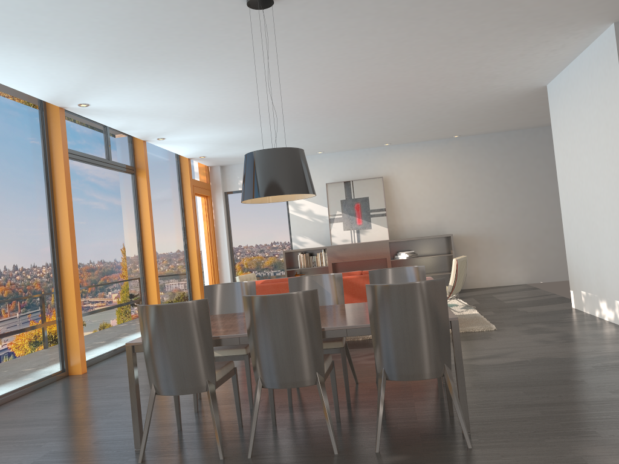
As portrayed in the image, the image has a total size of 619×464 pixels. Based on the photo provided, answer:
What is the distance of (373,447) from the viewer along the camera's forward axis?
3.18 metres

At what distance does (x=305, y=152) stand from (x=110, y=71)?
610 centimetres

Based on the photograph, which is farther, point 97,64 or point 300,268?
point 300,268

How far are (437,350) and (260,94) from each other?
4438mm

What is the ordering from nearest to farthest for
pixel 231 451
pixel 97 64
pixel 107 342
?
1. pixel 231 451
2. pixel 97 64
3. pixel 107 342

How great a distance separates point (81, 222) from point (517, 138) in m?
8.44

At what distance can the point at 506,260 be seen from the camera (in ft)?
36.0

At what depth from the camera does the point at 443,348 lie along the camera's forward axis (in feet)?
10.3

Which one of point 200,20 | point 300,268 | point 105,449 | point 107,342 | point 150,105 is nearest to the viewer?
point 105,449

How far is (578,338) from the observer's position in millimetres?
5544

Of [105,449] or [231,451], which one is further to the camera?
[105,449]

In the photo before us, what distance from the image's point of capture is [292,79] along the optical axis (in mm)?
6162

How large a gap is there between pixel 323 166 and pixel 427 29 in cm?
654

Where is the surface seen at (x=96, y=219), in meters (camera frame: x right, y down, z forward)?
(-2.88, -0.10, 7.26)

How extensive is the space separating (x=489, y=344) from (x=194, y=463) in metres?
3.56

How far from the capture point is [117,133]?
8.11m

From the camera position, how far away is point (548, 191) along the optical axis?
35.7 ft

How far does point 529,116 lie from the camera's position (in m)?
9.72

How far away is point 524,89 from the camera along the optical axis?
7673 millimetres

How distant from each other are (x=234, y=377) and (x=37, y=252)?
3.40 m

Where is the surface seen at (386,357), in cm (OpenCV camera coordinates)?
(46, 77, 318)

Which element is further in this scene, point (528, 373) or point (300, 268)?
point (300, 268)

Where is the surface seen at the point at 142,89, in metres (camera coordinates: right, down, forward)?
(-1.86, -1.54, 5.97)
